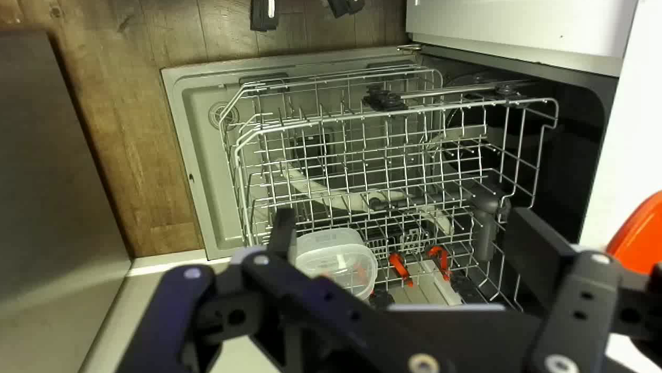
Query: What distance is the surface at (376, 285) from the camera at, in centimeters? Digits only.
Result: 92.7
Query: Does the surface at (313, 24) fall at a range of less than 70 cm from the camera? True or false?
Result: false
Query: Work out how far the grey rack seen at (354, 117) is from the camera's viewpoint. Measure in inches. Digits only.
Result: 23.4
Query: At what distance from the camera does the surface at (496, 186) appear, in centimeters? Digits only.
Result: 81.6
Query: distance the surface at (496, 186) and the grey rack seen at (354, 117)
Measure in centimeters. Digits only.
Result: 39.7
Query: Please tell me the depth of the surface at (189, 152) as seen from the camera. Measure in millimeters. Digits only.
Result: 1099
